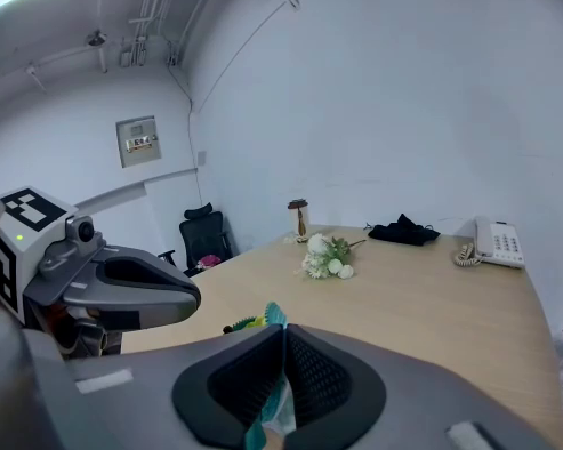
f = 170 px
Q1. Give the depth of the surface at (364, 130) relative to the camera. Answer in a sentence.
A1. Relative to the camera, the surface at (364, 130) sits at a depth of 65 cm.

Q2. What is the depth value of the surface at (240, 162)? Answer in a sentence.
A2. Measured from the camera, the surface at (240, 162) is 145 cm away.

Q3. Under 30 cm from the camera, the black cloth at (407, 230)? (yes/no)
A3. no

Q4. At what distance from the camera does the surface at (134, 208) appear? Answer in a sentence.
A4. Judging by eye, the surface at (134, 208) is 179 cm from the camera.

